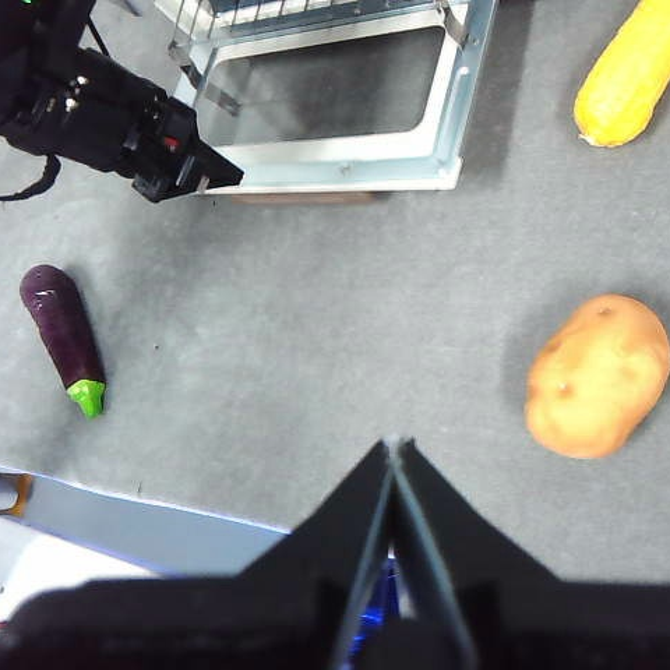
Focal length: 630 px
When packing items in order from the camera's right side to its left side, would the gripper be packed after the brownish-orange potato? yes
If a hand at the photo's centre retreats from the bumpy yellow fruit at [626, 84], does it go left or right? left
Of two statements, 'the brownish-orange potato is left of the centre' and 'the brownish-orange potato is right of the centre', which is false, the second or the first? the first
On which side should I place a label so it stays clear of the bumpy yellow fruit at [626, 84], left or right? left
